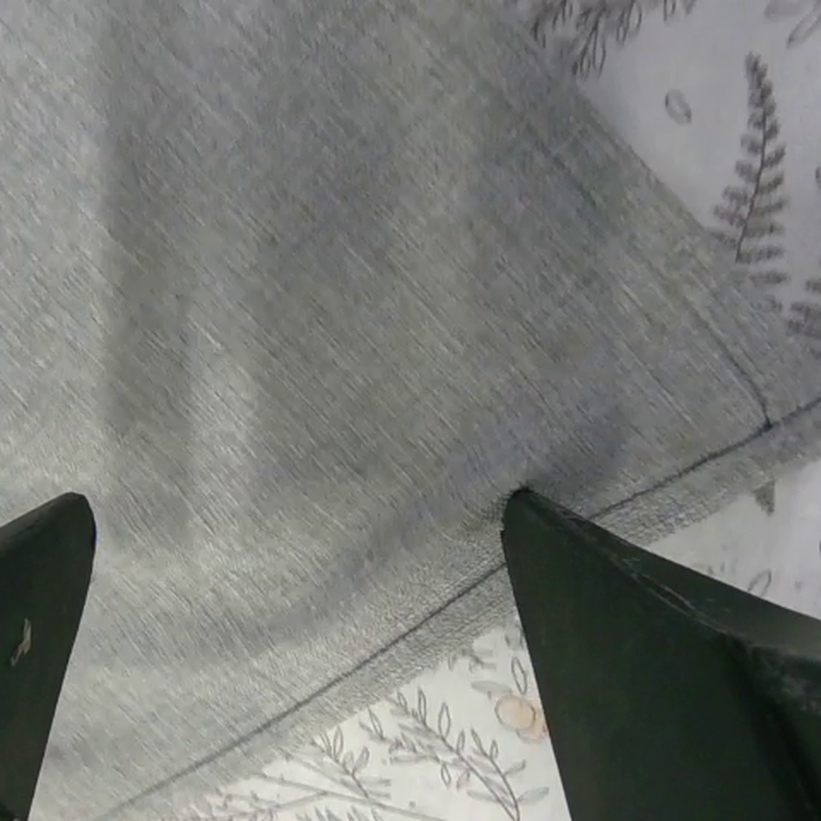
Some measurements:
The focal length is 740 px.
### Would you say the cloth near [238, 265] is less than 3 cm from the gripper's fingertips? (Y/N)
N

